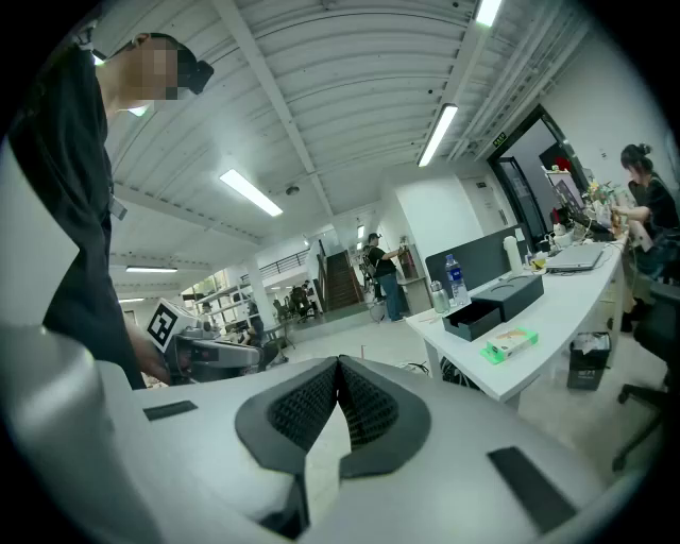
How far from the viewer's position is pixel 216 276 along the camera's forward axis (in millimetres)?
3923

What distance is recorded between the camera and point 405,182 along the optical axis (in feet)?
8.49

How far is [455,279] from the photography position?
2.000 ft

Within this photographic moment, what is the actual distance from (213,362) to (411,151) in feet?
11.46

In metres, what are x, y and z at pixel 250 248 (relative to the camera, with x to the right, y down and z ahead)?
(-2.357, -0.738, 3.896)

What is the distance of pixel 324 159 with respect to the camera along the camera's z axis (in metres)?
2.10

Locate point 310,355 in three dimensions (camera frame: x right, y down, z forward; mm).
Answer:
(-519, 1432, 2705)

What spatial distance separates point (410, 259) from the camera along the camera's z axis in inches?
108.23

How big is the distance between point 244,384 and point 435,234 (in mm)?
3079

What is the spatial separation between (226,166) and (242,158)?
0.23 m

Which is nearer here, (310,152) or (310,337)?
(310,152)

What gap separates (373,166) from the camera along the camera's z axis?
99.06 inches

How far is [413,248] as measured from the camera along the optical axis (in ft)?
8.71

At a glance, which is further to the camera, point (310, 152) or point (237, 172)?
point (310, 152)

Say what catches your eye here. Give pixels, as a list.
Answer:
- bandage box (509, 342)
- open box (495, 304)

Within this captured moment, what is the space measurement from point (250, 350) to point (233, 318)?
458.9cm

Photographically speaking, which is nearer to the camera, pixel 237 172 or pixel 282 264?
pixel 237 172

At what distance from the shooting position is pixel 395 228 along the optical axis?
3182 mm
